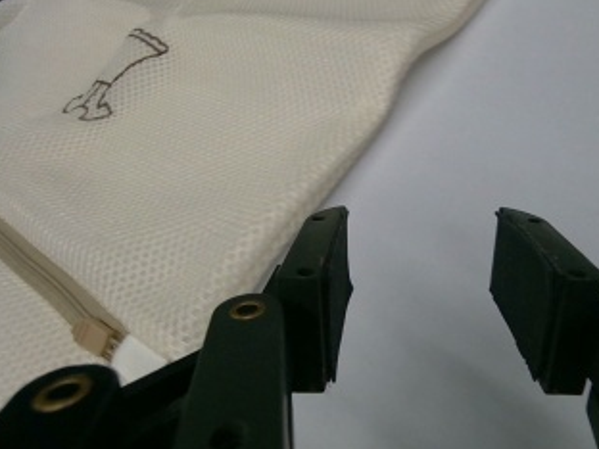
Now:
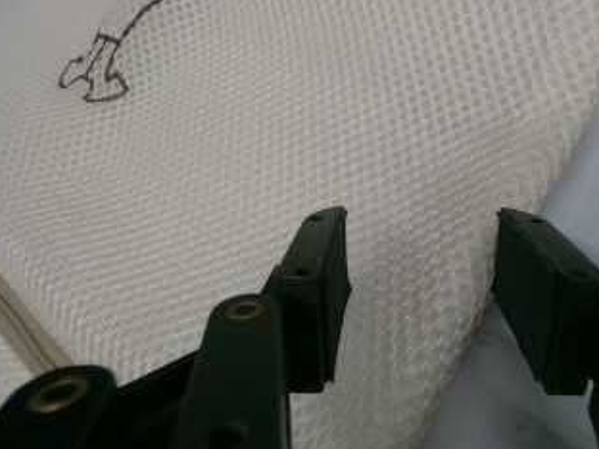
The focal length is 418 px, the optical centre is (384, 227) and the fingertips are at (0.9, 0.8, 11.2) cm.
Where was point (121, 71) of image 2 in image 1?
[109, 102]
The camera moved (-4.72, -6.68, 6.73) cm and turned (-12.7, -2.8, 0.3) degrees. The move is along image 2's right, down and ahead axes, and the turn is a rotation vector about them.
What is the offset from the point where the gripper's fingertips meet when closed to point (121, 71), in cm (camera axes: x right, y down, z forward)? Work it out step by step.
Same point in image 1: (109, 102)
Lens distortion: small
Corrected for the turn = (109, 102) rotated by (12.7, 2.8, -0.3) degrees = (112, 0)
Shift in y = 0 - 71 = -71 px
Pixels from centre = 0 - 227 = -227 px
Depth = (focal length * move down - pixels from centre * move ahead) / shift = (418 * (-6.68) - (-227) * 6.73) / (-71) = (-2792.24 - (-1527.71)) / (-71) = -1264.53 / (-71) = 17.8 cm
Right of the camera = (x - centre x) * depth / focal length = (121 - 384) * 17.8 / 418 = -11.2 cm
Down from the camera = (y - centre y) * depth / focal length = (71 - 227) * 17.8 / 418 = -6.6 cm
From the fingertips = (right, down, depth) - fingertips = (-11.2, -6.6, 17.8) - (0.9, 0.8, 11.2) = (-12.1, -7.4, 6.6) cm
Would the fingertips close on that exact spot? no
